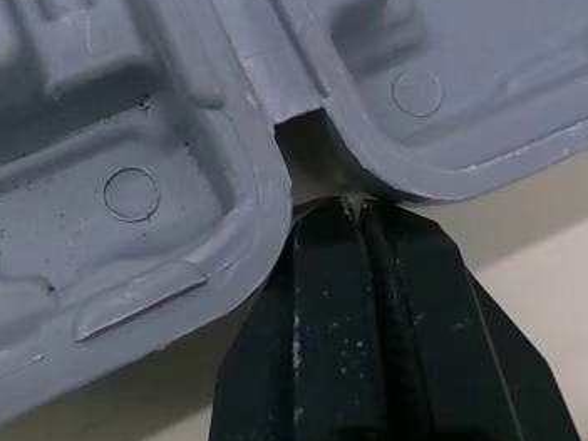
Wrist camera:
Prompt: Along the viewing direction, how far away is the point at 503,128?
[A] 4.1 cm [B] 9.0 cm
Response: [B]

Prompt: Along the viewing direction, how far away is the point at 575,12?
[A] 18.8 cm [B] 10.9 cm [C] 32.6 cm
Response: [B]

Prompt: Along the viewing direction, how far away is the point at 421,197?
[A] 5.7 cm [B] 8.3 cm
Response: [B]

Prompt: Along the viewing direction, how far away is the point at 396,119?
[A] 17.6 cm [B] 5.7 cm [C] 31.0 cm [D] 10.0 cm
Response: [D]

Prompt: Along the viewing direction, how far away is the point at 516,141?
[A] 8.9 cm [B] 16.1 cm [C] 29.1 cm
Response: [A]

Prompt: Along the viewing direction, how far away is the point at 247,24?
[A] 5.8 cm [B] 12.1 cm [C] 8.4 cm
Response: [C]

